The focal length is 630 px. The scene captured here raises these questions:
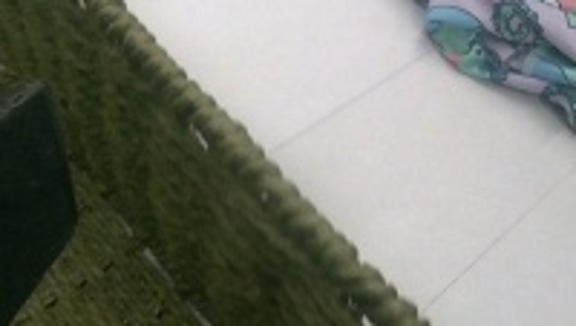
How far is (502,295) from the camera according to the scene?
24.8 cm

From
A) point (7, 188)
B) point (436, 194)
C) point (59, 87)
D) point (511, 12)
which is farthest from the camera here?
point (511, 12)

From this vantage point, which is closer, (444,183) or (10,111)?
(10,111)

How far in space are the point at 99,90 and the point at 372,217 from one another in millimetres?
127

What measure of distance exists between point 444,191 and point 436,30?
9.0cm

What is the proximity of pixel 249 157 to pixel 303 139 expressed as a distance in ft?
0.489

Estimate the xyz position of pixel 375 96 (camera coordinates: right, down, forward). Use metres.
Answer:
(0.042, -0.032, 0.296)

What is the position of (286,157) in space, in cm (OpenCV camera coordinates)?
(0.0, -0.3, 27.2)

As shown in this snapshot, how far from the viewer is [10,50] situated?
250 mm

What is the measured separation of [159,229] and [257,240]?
7.5 centimetres

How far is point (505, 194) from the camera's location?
0.275 m

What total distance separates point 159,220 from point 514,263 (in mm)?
148

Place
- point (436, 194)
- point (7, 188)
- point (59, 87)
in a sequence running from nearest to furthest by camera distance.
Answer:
point (7, 188)
point (59, 87)
point (436, 194)

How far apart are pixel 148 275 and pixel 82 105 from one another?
0.068 meters

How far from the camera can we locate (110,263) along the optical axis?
23.5cm

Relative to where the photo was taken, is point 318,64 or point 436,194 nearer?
point 436,194

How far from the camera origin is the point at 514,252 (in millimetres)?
259

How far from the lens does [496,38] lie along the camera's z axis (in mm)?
304

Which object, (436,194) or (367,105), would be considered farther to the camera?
(367,105)

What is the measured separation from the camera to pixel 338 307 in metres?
0.128

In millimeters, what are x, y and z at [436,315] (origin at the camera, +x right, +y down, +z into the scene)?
(58, 59, 240)

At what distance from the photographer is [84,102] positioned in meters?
0.199

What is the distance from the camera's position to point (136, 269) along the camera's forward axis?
23.5cm
